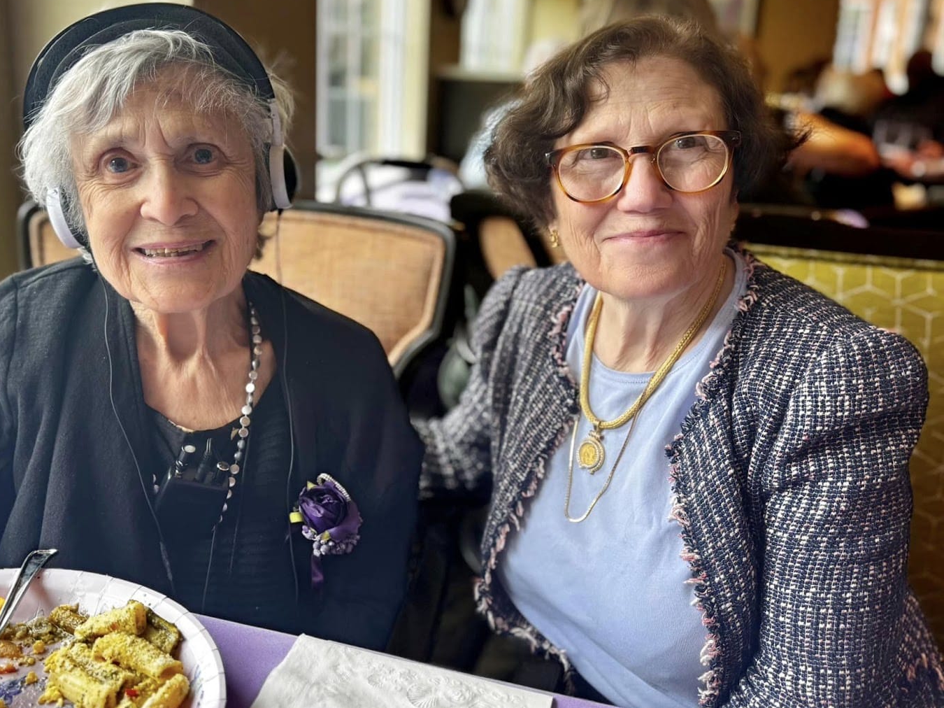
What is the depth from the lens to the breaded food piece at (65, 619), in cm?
76.1
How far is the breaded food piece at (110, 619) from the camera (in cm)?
73.3
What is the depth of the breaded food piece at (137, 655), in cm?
70.4
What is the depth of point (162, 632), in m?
0.732
